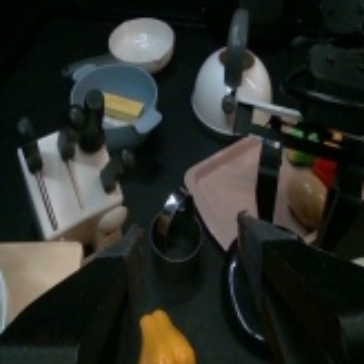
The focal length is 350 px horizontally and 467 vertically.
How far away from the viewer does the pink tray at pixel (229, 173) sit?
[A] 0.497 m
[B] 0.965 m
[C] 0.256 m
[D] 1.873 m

[A] 0.497 m

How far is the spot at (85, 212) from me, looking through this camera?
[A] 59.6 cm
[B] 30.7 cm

[B] 30.7 cm

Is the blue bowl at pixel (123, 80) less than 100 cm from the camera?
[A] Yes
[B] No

[A] Yes

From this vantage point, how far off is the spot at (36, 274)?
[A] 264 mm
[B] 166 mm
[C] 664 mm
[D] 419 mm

[A] 264 mm

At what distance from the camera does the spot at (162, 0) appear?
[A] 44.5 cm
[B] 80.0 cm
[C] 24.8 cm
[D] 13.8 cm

[B] 80.0 cm

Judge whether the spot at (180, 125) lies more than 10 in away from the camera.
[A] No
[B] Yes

[B] Yes

